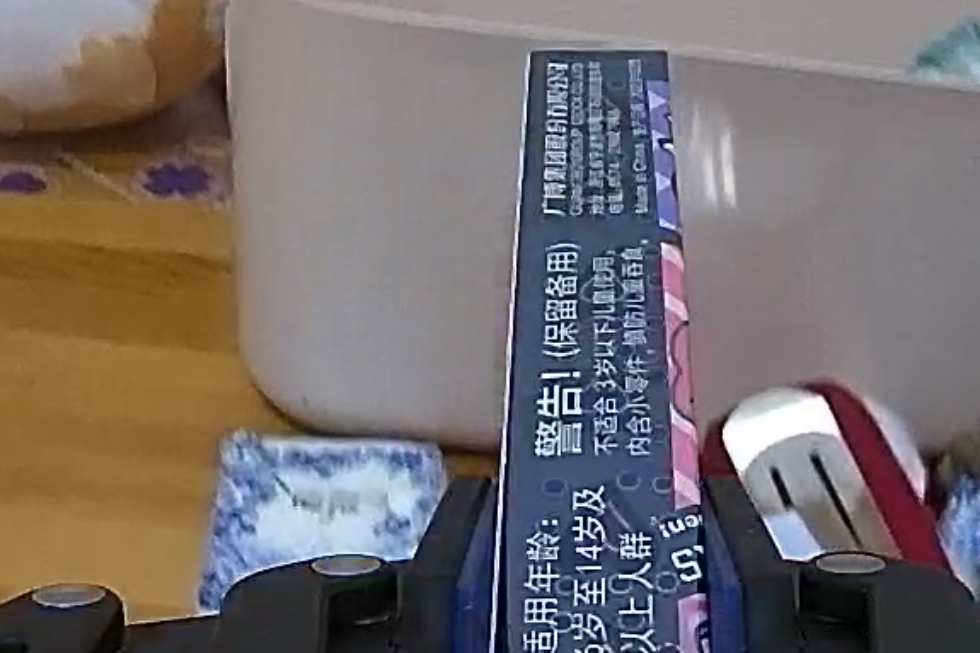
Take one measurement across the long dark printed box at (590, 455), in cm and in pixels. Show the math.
Physical size ≈ 2.0 cm
Endpoints: (501, 455), (696, 455)
Apparent size = 696 - 501 = 195 px
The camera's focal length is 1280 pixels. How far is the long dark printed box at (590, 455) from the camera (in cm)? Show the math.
Distance from the camera = focal length · physical size / apparent size = 1280 · 2.0 / 195 = 13.1 cm
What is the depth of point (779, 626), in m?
0.104
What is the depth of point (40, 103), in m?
0.391
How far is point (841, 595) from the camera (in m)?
0.105
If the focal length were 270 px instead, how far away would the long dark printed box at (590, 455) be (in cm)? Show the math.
Distance from the camera = focal length · physical size / apparent size = 270 · 2.0 / 195 = 2.8 cm
